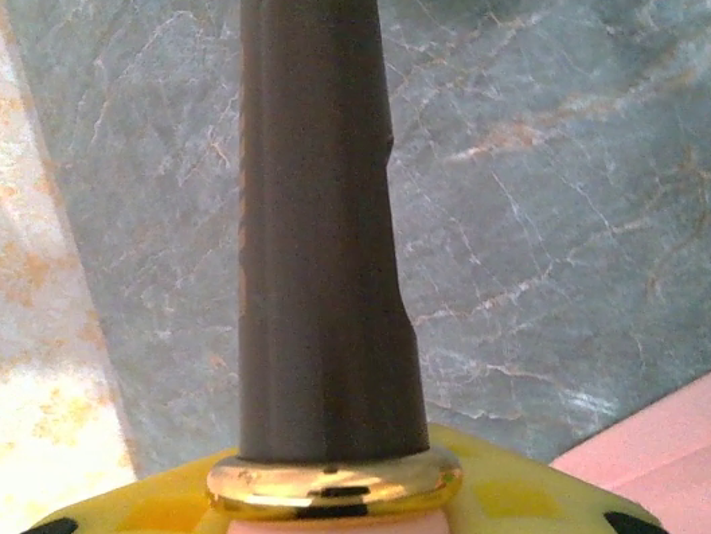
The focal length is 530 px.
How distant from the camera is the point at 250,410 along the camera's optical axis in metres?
0.064

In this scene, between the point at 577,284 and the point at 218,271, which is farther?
the point at 218,271

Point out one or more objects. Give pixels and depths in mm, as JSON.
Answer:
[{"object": "dark handle", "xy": [319, 205], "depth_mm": 67}]

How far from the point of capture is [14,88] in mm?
436

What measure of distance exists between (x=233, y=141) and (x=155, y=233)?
11.1 centimetres

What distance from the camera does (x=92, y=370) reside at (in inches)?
19.85

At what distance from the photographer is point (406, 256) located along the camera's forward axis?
20.9 centimetres

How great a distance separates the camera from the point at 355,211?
6.8 centimetres

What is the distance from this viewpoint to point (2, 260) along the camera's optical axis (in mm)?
439

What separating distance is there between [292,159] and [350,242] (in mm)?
14

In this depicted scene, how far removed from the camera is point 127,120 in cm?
31.3

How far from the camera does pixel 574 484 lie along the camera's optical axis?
0.228 ft

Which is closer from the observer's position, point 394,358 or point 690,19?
point 394,358

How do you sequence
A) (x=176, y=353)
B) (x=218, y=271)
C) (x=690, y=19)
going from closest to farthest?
(x=690, y=19), (x=218, y=271), (x=176, y=353)

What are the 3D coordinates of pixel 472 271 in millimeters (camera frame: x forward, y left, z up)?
(192, -42, -1)

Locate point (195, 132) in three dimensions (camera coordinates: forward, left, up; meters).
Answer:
(0.272, 0.084, 0.070)

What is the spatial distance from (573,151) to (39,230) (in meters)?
0.461

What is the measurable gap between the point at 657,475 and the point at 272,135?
6.68 inches
